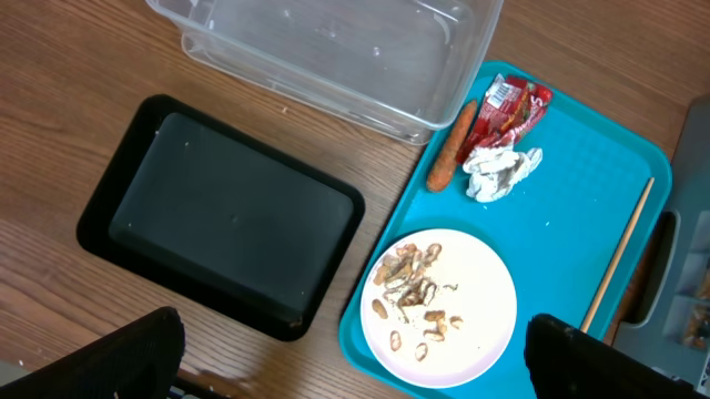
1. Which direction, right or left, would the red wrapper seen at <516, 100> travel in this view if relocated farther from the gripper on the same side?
Right
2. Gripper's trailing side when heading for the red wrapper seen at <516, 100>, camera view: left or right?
Left
